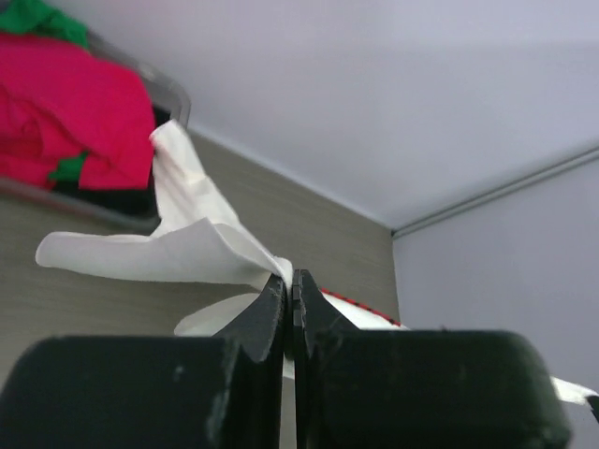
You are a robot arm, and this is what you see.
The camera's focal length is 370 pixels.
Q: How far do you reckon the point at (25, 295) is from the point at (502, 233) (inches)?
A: 39.5 inches
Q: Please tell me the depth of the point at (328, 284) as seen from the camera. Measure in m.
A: 0.873 meters
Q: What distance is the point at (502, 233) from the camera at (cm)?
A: 94.4 centimeters
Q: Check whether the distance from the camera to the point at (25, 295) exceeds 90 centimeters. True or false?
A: False
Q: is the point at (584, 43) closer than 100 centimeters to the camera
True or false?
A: True
